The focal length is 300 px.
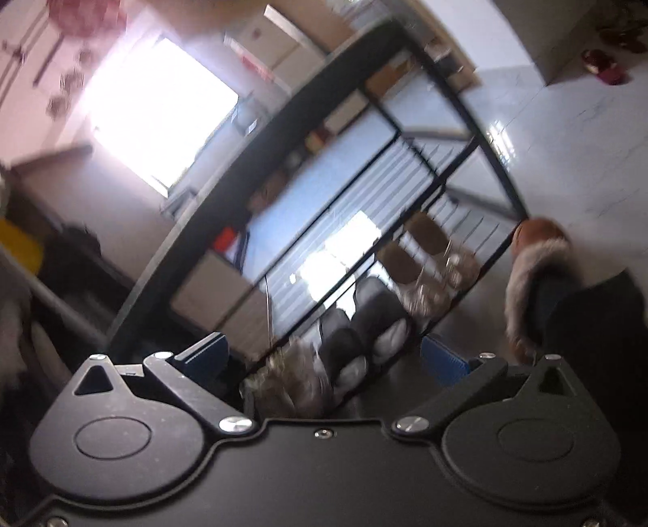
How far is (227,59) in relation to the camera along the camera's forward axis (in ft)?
7.686

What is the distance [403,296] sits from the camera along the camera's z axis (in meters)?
0.553

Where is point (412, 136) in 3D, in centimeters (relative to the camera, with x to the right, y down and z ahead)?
(18.7, -29.3, 60.4)

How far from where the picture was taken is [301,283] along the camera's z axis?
1.183m

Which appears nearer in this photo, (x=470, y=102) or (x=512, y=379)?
(x=512, y=379)

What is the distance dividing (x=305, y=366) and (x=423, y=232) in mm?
384

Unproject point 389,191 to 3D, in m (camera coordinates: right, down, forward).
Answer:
(0.236, -0.301, 1.122)

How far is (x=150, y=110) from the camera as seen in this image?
240.7 centimetres

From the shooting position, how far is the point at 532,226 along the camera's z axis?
0.423 m

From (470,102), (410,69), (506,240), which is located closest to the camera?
(506,240)

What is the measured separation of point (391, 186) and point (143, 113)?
279.1 centimetres

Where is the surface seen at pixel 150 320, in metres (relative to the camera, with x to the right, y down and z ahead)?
(-0.273, 0.077, 0.406)

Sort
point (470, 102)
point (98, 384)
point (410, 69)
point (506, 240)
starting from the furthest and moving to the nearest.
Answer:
point (410, 69) → point (470, 102) → point (506, 240) → point (98, 384)

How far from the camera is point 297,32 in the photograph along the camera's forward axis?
2076 millimetres

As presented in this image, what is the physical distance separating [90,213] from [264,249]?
124.6 cm

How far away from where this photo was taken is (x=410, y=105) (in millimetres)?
1597

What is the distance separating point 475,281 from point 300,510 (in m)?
0.502

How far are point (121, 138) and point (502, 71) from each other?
3334 mm

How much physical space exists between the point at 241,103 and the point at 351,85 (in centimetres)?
282.7

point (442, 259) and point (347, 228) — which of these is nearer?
point (442, 259)

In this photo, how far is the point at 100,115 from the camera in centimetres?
221.9

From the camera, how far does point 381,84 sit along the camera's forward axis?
7.393ft

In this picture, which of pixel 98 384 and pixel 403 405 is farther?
pixel 403 405
